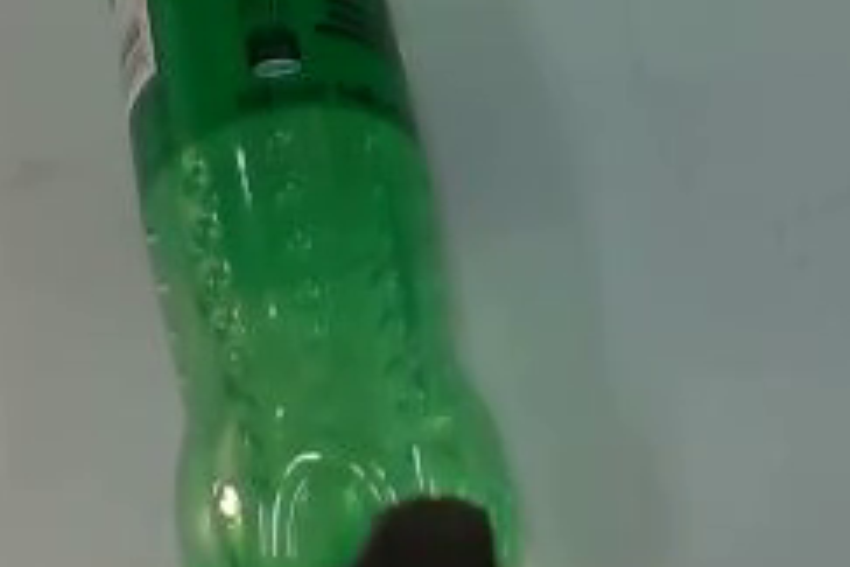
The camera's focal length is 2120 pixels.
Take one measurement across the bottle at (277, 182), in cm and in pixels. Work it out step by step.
Physical size ≈ 5.4 cm
Endpoints: (146, 216), (417, 147)
Size in pixels = sqrt((417 - 146)^2 + (216 - 147)^2) = 280 px
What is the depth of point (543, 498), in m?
0.435
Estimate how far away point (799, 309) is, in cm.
46.1
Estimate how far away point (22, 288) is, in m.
0.476
